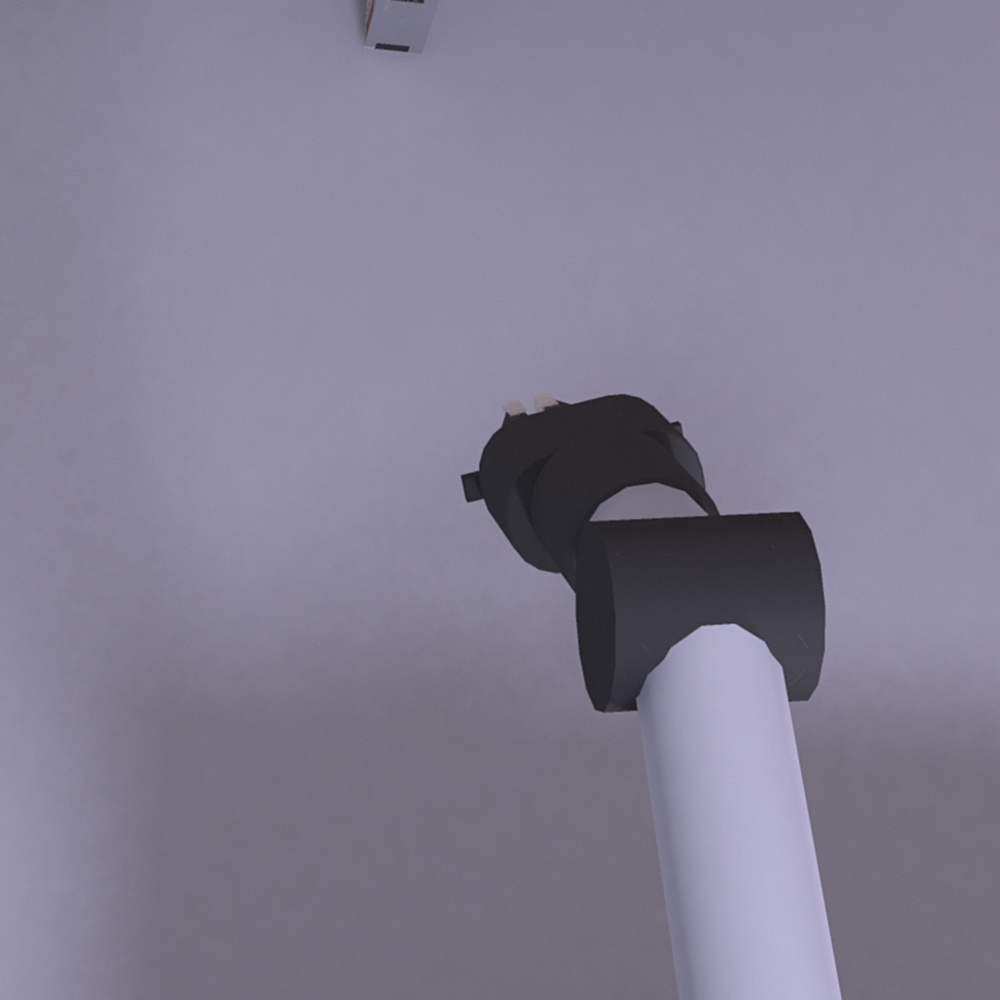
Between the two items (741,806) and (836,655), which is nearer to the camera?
(741,806)

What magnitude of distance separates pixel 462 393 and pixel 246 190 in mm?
263

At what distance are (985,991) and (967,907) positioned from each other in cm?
7.3

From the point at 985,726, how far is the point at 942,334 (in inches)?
14.18

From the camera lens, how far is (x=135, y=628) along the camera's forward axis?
233.5 centimetres

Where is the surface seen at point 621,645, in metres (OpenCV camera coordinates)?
(0.042, 0.050, 0.959)

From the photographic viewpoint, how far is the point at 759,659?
96.2cm

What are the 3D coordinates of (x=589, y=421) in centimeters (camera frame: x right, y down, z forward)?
(3.7, -3.2, 113.4)

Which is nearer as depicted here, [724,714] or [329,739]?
[724,714]

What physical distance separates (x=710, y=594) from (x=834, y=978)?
0.464 ft

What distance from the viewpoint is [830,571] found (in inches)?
96.25

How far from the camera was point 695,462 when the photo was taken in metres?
1.123

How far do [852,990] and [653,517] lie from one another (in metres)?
1.421

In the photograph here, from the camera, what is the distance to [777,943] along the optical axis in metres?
0.897

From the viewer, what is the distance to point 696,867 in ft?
3.012

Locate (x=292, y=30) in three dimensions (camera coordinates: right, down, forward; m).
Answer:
(-0.186, -0.422, 2.489)

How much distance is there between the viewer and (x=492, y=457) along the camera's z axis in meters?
1.143

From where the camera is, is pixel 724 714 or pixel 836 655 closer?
pixel 724 714

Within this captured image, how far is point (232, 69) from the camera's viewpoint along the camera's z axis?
2470mm

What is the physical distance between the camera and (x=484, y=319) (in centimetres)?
245.1

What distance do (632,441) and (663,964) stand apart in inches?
51.84
